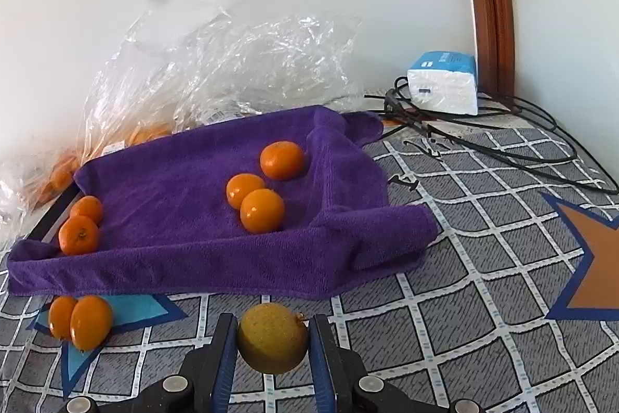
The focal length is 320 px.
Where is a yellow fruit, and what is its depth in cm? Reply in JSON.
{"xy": [272, 344], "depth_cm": 10.1}
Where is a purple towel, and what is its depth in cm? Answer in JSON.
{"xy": [184, 205], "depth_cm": 29.6}
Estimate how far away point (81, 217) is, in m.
0.268
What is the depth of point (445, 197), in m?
0.223
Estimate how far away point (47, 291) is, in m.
0.253
